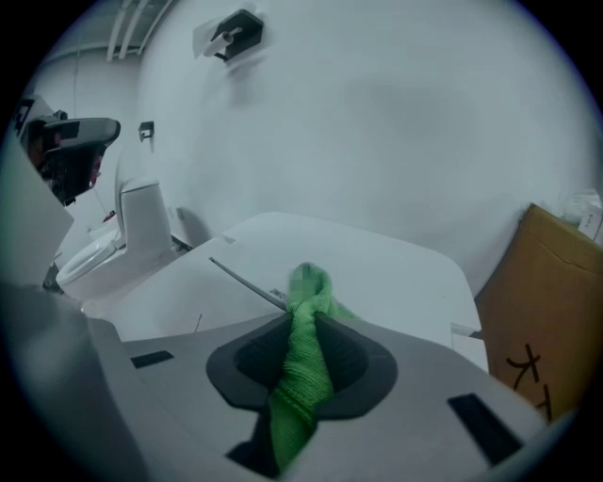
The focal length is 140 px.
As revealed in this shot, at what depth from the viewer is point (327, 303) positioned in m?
0.113

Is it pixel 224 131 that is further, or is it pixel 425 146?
pixel 224 131

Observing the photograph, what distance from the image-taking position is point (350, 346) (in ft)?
0.215

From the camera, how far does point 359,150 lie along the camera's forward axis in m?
0.274

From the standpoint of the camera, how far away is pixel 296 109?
0.926 feet

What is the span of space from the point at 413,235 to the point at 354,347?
34.6 centimetres

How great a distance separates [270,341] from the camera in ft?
0.254

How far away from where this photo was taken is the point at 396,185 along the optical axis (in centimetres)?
27.4

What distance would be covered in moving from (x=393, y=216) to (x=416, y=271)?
0.183m

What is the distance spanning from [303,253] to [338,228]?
0.101 meters

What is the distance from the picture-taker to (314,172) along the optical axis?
34.5 cm

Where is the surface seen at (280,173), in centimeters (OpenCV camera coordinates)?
(-7.2, -19.4, 38.7)

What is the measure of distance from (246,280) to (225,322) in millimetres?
55

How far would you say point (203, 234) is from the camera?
76.7cm

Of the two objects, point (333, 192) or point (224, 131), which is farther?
point (224, 131)

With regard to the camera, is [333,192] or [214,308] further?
[333,192]

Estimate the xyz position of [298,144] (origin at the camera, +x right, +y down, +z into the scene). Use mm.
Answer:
(-18, -248, 326)
